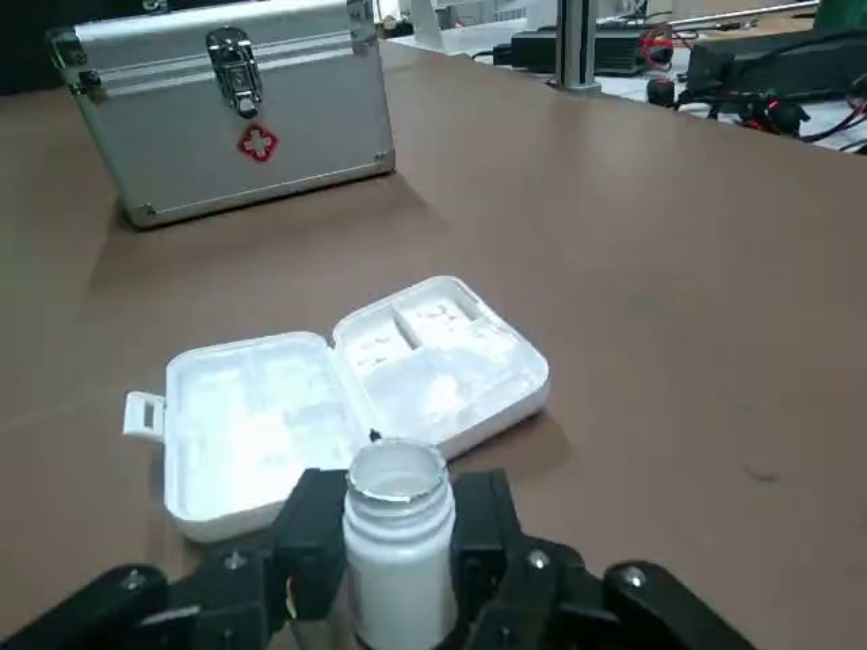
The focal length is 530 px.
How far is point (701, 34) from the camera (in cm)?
102.9
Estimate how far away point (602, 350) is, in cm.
26.2
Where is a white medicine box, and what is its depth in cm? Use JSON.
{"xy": [346, 394], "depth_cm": 23.4}
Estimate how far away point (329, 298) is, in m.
0.33
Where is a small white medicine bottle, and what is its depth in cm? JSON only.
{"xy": [394, 543], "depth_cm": 11.6}
